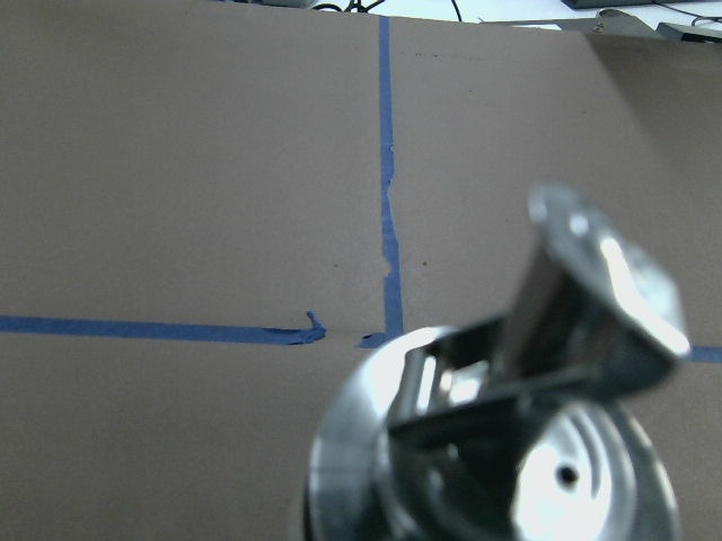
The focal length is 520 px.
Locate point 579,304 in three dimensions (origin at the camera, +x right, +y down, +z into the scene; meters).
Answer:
(0.053, 0.009, 0.127)

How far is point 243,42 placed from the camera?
0.48 metres

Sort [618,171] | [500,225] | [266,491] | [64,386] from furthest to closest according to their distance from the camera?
1. [618,171]
2. [500,225]
3. [64,386]
4. [266,491]

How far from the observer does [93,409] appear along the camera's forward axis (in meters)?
0.24

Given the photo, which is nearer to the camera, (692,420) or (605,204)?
(692,420)

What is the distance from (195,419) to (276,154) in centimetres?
20.4

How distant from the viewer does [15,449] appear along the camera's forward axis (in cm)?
22.9

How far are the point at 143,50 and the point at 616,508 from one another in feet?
1.58

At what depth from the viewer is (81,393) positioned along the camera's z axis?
24.8 cm

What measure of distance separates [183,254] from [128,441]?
0.12m

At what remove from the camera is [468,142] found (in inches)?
16.06

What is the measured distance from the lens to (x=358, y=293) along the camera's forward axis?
0.990ft

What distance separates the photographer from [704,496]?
0.789ft

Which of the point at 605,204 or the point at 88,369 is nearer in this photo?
the point at 88,369

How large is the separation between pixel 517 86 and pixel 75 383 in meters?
0.42

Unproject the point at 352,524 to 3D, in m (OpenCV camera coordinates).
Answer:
(-0.003, 0.083, 0.170)

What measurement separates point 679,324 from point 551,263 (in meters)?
0.21

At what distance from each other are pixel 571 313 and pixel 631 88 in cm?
44.6

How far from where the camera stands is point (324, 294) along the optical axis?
11.78 inches

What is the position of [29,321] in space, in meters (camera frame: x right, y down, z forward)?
(-0.173, 0.028, 0.271)

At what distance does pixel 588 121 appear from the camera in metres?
0.44

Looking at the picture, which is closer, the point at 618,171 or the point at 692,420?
the point at 692,420

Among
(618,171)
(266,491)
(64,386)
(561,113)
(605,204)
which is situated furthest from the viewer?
(561,113)
